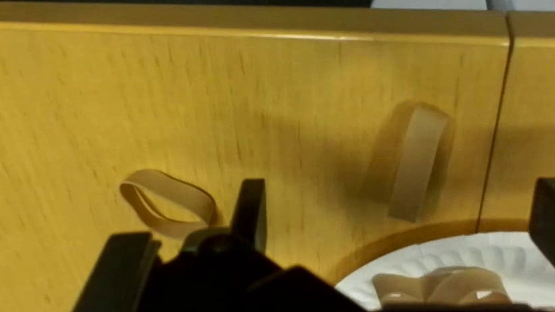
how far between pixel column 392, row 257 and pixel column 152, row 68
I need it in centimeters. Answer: ~14.1 cm.
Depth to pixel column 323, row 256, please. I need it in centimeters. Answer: ~26.3 cm.
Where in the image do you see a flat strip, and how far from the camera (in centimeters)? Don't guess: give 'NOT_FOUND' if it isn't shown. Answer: column 419, row 165, 19.8 cm
